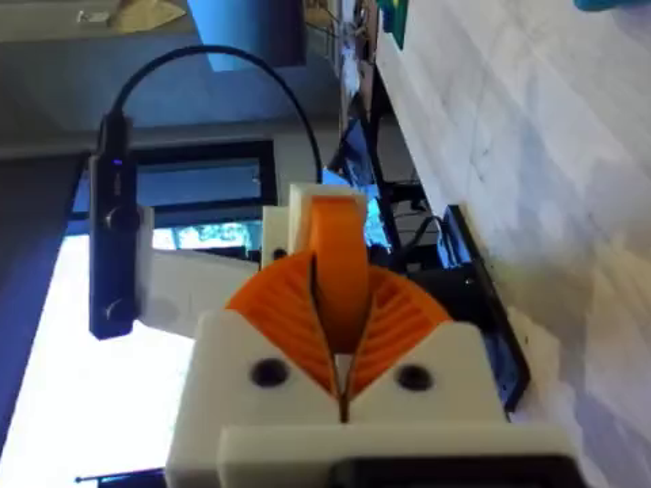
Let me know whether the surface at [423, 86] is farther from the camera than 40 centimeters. yes
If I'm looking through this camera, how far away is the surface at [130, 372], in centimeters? ~202 centimeters
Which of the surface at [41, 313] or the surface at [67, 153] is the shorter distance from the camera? the surface at [41, 313]
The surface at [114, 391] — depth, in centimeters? ~195 centimeters
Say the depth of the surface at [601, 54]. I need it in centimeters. ~26 centimeters
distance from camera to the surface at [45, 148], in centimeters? ~280 centimeters
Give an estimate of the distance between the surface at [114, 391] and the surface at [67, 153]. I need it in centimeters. ~153 centimeters
